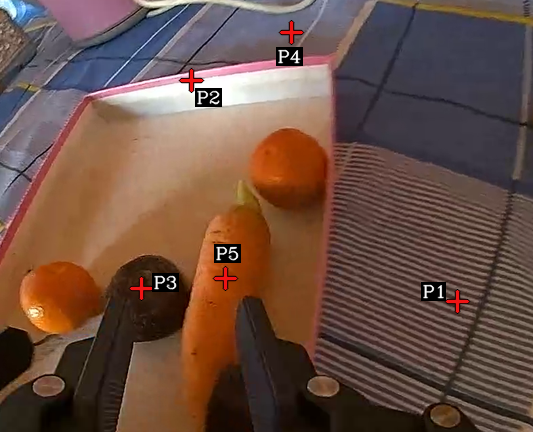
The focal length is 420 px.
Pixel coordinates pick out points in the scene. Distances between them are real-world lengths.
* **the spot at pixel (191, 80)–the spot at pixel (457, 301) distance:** 21 cm
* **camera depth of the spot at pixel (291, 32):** 31 cm
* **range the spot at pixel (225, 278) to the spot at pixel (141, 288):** 4 cm
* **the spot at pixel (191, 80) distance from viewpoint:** 26 cm
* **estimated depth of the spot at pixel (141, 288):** 18 cm
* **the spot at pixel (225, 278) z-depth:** 17 cm
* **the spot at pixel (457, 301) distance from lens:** 17 cm
